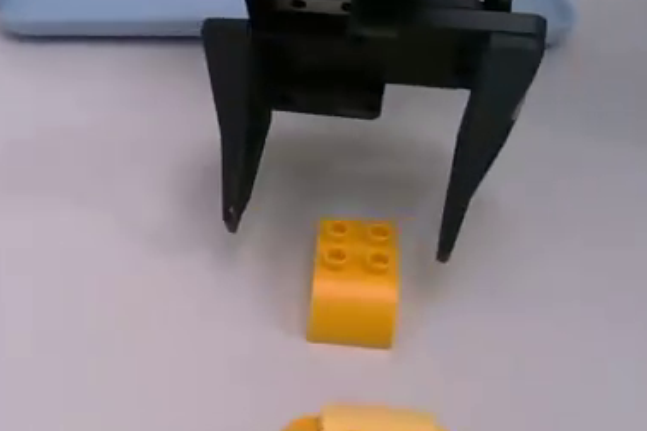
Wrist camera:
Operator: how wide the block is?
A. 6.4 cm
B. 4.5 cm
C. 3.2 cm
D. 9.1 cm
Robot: C. 3.2 cm
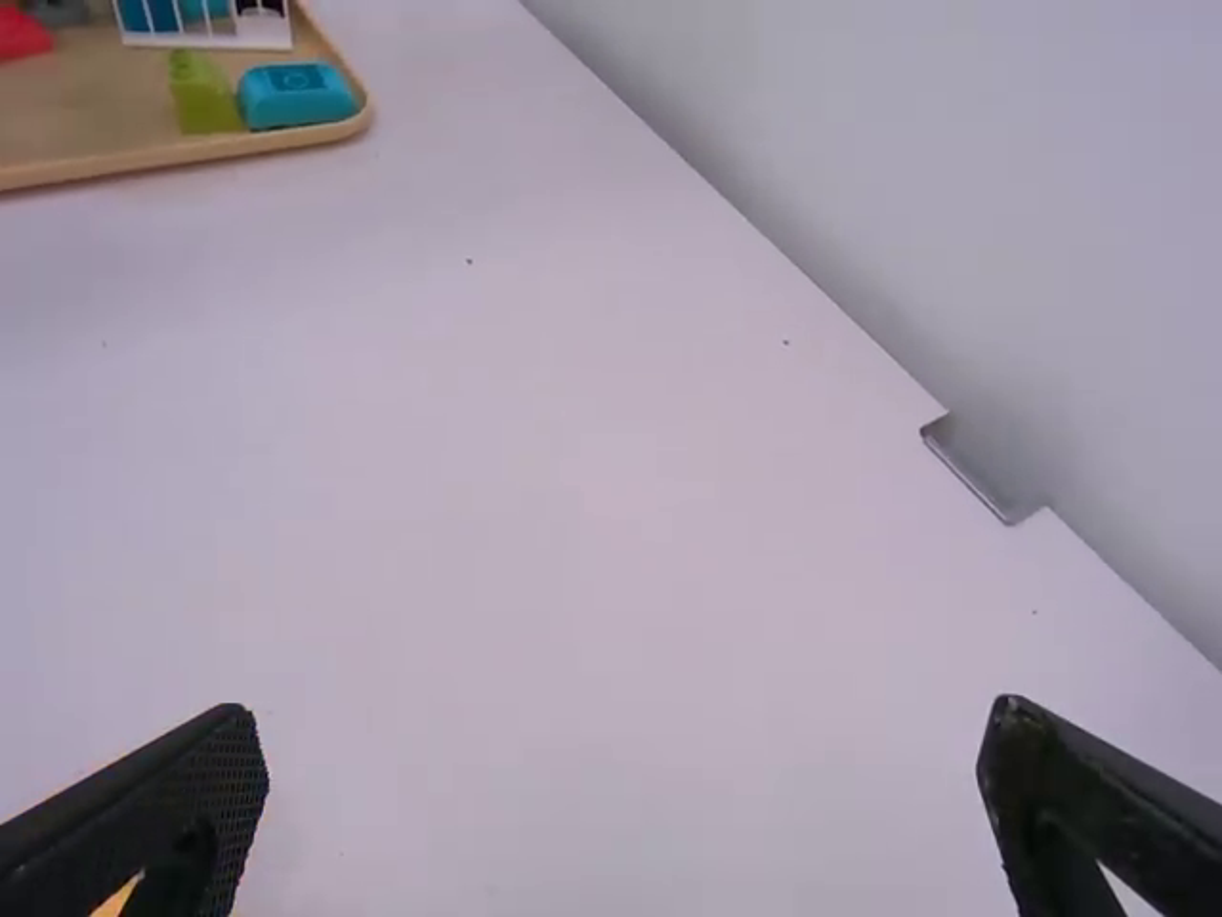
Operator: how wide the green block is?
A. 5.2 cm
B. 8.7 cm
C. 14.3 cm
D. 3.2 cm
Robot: D. 3.2 cm
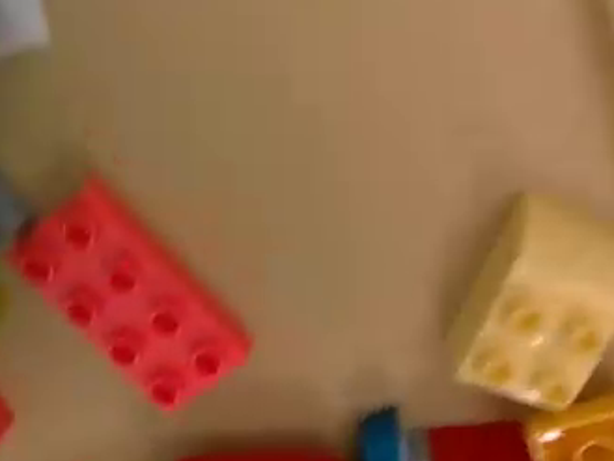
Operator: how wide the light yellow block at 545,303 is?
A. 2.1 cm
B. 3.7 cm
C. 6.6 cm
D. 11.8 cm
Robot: B. 3.7 cm
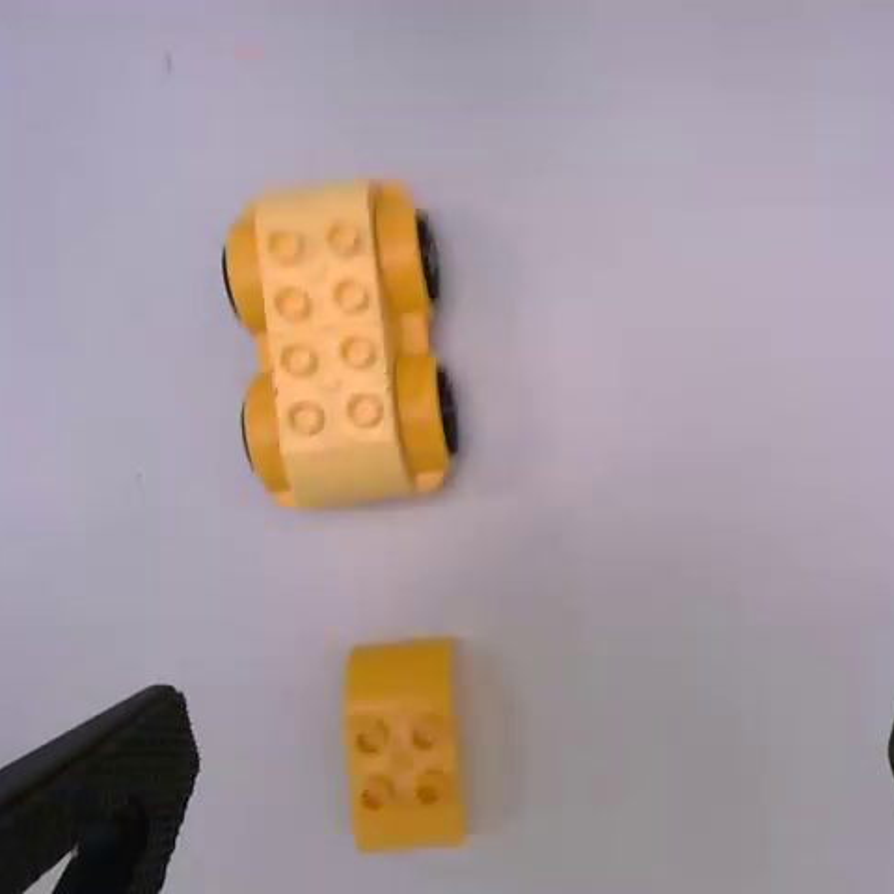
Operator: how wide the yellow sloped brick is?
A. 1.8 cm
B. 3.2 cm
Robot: B. 3.2 cm
